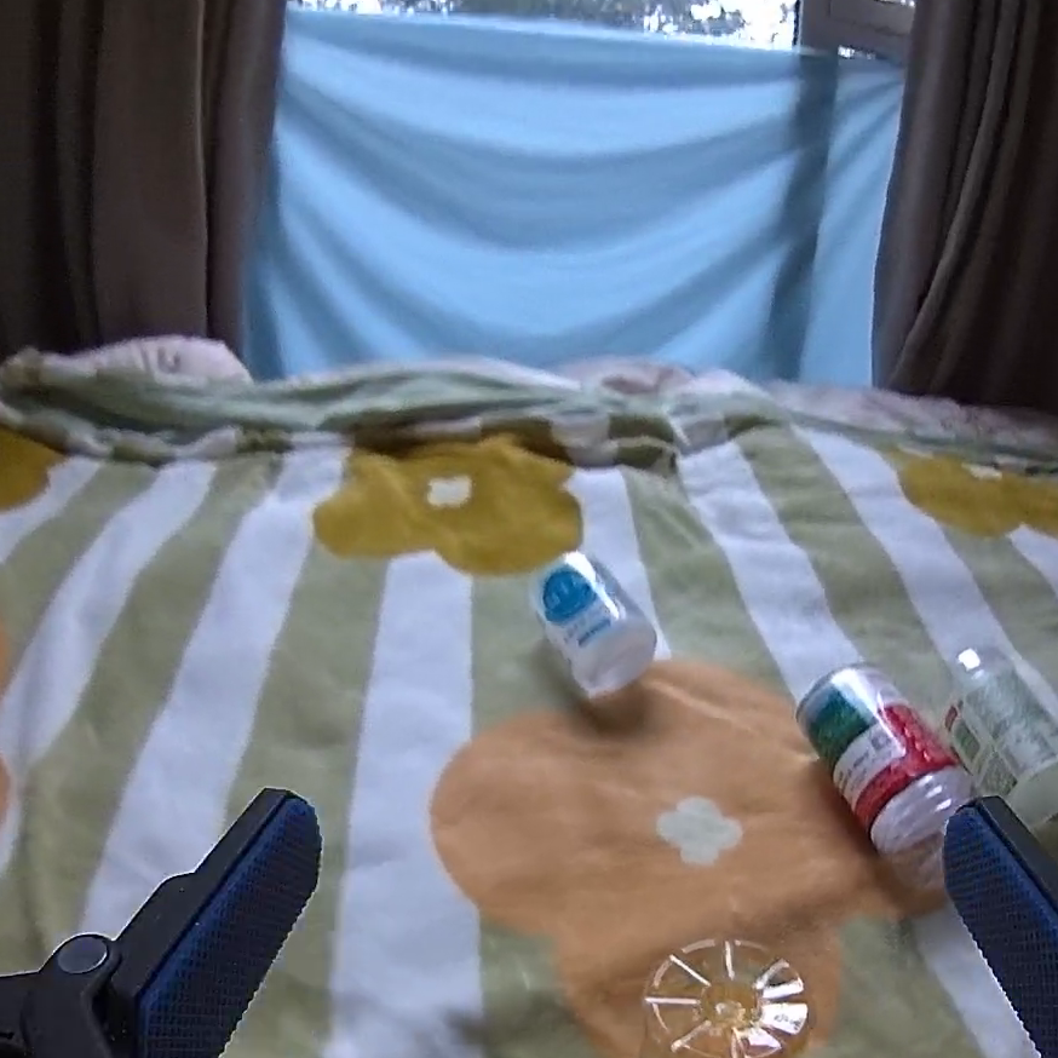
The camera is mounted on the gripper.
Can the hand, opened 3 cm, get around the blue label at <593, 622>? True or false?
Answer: False
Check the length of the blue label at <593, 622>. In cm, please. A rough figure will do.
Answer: Approx. 9 cm
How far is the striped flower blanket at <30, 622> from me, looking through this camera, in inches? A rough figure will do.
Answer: Approx. 16 in
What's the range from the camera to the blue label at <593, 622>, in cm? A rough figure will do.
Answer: Approx. 46 cm
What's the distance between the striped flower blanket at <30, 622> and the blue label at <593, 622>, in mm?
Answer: Approx. 422 mm
